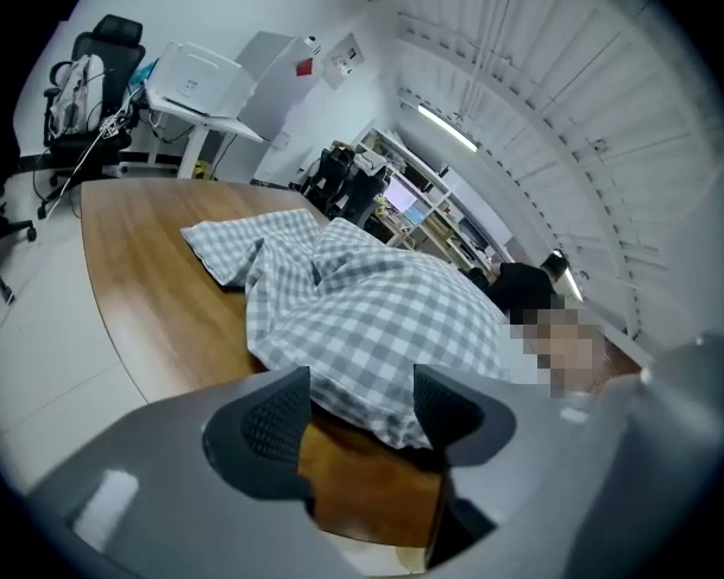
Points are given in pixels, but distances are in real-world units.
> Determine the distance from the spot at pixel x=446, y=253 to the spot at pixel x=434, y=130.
271 centimeters.
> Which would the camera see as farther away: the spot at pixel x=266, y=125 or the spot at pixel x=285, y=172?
The spot at pixel x=285, y=172.
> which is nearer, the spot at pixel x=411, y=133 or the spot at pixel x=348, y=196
The spot at pixel x=348, y=196.
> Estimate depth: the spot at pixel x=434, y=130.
288 centimeters.
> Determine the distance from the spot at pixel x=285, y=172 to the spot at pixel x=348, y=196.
126 centimeters.
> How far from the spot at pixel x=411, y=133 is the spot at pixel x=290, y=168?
294 centimeters.
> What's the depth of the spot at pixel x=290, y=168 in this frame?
224 centimeters.
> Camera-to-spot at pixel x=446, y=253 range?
310 centimeters.
